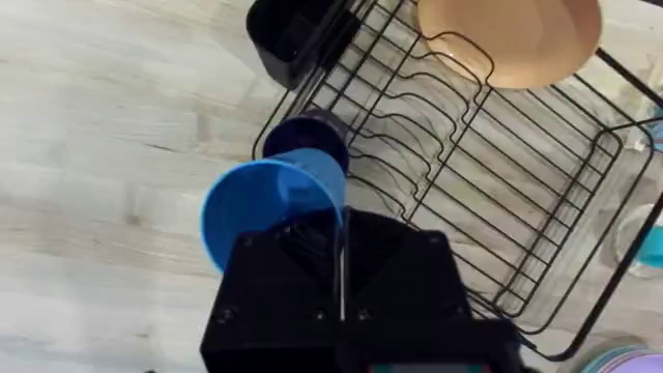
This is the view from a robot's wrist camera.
Depth-wise, pixel [569, 74] or the dark blue cup near [307, 135]: which comes first? Use a full sentence. Between pixel [569, 74] and the dark blue cup near [307, 135], the one closer to the camera is the dark blue cup near [307, 135].
The orange plate near [510, 37] is how far from the camera? Use a full sentence. The orange plate near [510, 37] appears at a camera distance of 16.0 in.
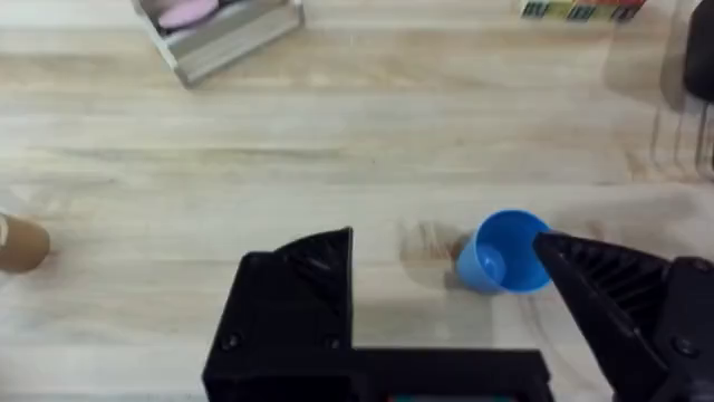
Depth-wise, pixel [600, 80] or pixel [136, 295]: which comes first? Use a full sentence. Between pixel [600, 80] and pixel [136, 295], the one closer to the camera is pixel [136, 295].
Pixel [128, 208] is how far from the camera? Tell me briefly. Pixel [128, 208] appears at a camera distance of 19.3 in.
